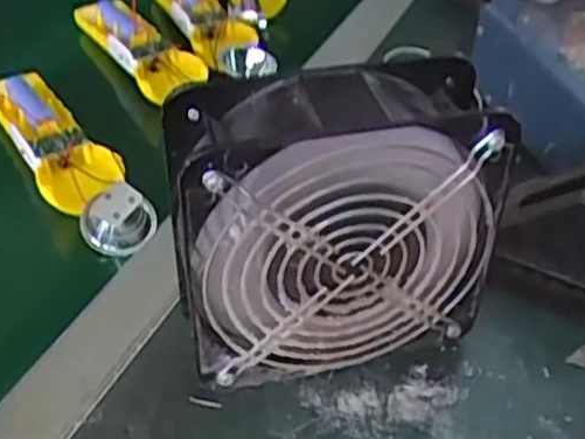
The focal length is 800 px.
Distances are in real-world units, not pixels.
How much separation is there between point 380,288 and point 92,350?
0.154 metres

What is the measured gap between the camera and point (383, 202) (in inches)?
13.67

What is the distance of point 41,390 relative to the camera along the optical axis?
40.3 cm

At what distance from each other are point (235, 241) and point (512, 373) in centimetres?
17.7

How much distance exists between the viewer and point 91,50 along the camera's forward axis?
27.78 inches

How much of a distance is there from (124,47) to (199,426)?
337mm

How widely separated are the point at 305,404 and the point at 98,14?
0.411 metres

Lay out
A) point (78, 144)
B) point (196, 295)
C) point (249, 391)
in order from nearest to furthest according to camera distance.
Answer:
point (196, 295) → point (249, 391) → point (78, 144)

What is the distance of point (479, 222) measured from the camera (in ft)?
1.230

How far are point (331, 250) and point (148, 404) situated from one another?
0.125m

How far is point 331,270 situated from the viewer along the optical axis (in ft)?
1.202

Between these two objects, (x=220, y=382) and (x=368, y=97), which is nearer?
(x=368, y=97)

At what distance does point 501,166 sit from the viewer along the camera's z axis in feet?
1.162

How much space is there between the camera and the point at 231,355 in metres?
0.390

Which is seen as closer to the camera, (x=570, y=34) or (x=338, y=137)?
(x=338, y=137)

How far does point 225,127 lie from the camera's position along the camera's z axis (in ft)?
1.173

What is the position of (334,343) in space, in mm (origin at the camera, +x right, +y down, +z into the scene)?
(21, 62, 403)

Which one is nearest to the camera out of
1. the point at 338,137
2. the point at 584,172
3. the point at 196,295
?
the point at 338,137

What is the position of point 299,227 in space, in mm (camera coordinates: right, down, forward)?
(3, 3, 342)

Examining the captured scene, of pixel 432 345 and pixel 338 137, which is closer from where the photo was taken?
pixel 338 137

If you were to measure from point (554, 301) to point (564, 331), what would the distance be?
0.019m

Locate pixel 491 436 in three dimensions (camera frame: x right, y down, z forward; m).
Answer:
(0.098, 0.107, 0.392)

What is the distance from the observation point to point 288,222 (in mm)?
338
